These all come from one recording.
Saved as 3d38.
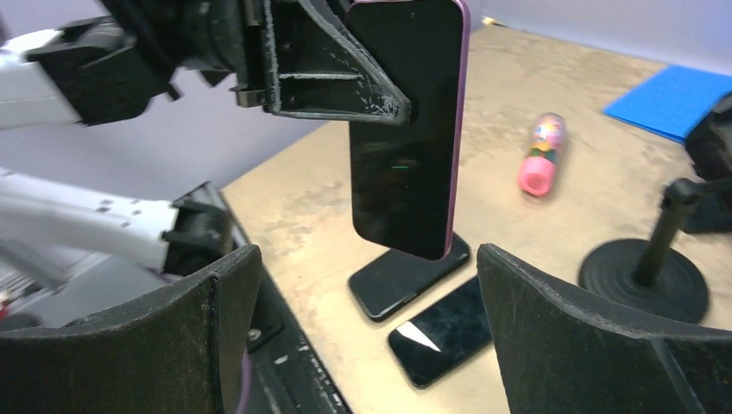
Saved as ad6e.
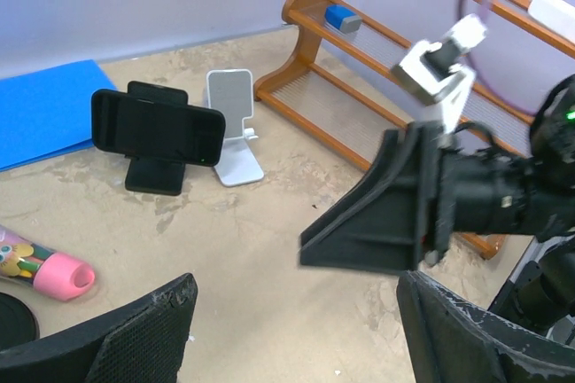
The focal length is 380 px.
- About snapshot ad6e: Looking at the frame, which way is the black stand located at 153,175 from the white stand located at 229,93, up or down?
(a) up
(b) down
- (b) down
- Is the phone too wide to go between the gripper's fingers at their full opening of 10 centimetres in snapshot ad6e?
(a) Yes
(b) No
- (b) No
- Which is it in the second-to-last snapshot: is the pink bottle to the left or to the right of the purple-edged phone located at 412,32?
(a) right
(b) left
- (a) right
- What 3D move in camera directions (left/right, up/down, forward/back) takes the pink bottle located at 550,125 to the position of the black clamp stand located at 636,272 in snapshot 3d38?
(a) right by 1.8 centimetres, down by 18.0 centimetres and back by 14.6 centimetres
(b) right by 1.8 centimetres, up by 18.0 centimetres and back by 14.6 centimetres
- (a) right by 1.8 centimetres, down by 18.0 centimetres and back by 14.6 centimetres
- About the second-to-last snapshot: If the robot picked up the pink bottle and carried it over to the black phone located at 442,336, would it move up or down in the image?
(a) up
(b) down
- (b) down
